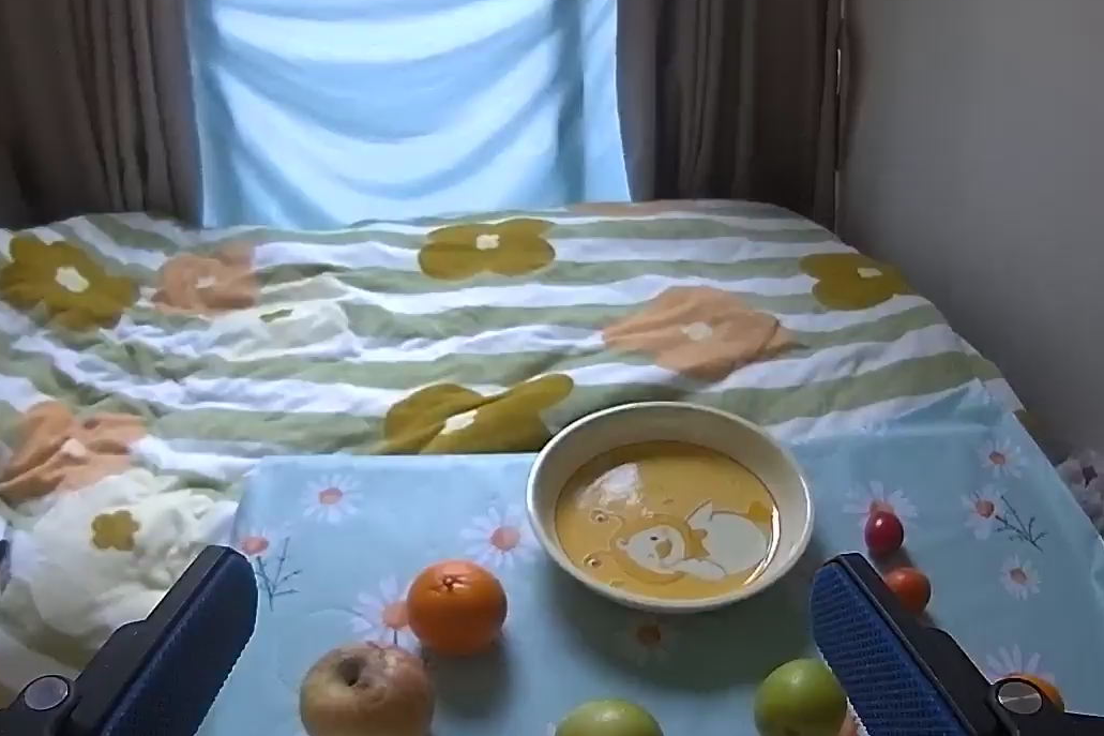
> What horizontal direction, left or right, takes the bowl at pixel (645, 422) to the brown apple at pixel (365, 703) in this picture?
left
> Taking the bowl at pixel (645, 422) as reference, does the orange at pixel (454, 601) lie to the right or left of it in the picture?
left
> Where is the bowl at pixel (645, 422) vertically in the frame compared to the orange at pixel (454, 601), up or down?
up
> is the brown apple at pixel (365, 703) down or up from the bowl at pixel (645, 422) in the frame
down
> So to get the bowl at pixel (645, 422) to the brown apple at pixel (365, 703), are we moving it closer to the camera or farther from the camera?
closer
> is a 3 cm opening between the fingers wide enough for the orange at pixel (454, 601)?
No
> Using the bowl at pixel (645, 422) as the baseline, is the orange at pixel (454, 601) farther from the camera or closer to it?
closer
